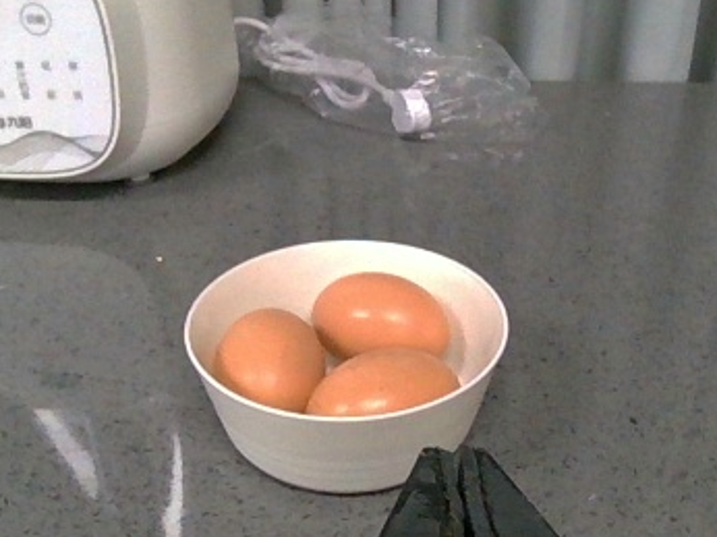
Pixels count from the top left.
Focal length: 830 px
Is the surface at <264, 208> in excess of 90 centimetres from the lens?
no
Of the two, the surface at <303, 316> and the surface at <684, 479>, which is closest to the camera?
the surface at <684, 479>
Please determine how far apart the surface at <684, 479> and the surface at <185, 253> are.
27.9 centimetres
Which is further into the scene, the surface at <185, 253> or the surface at <11, 195>?
the surface at <11, 195>
Compared with the surface at <3, 108>, is the surface at <106, 303> closer to the camera?
yes
Let me check the distance from the surface at <106, 303> to the surface at <303, 316>.
11.6 centimetres
